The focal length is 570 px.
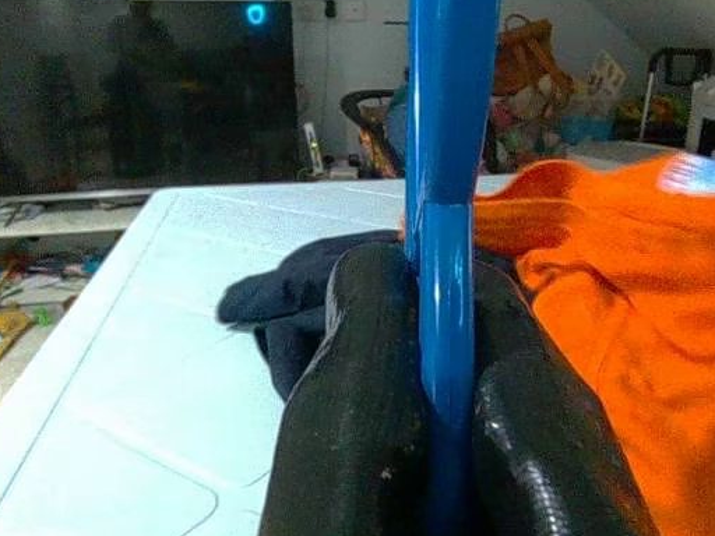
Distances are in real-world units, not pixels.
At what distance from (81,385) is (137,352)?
0.134ft

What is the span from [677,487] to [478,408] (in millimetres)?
174

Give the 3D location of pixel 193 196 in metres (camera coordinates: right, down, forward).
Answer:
(-0.204, -0.090, 0.718)

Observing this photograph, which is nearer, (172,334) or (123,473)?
(123,473)

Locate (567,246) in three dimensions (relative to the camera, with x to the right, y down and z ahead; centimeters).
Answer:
(11.7, -1.2, 31.0)

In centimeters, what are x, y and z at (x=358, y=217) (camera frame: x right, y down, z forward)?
(0.2, -5.7, 63.1)

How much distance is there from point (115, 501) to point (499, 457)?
0.24 meters

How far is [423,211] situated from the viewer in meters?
0.07

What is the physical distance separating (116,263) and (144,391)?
226mm

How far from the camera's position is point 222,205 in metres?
0.68

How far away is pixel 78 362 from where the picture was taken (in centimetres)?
35.9

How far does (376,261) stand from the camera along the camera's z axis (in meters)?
0.08

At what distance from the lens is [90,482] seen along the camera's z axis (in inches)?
10.32

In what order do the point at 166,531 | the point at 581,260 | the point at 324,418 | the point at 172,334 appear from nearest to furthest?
the point at 324,418 → the point at 166,531 → the point at 581,260 → the point at 172,334

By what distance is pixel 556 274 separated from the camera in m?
0.31

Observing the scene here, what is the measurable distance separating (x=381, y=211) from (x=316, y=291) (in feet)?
1.09

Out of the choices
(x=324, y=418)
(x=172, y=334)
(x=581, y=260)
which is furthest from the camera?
(x=172, y=334)

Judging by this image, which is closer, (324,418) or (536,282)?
(324,418)

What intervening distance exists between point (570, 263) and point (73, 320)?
33.7 cm

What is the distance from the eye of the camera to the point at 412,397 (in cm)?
6.3

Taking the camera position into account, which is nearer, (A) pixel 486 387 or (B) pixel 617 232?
(A) pixel 486 387

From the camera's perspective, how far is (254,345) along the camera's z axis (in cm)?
37.2

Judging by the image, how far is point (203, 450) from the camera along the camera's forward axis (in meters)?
0.28
